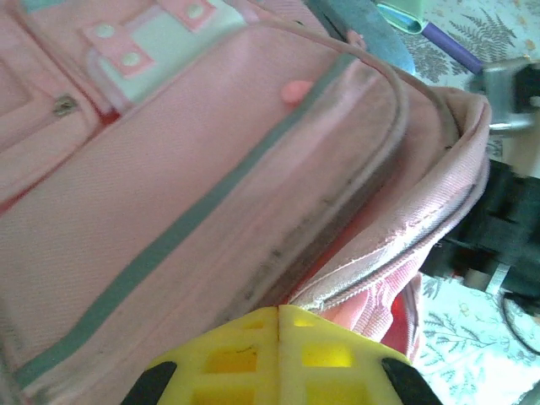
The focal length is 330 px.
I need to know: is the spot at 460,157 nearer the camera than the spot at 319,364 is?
No
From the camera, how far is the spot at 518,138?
7 inches
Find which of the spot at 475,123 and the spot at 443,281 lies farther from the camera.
The spot at 443,281
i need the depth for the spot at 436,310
13 inches
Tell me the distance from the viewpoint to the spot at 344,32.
14 inches
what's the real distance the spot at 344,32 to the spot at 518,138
10 inches
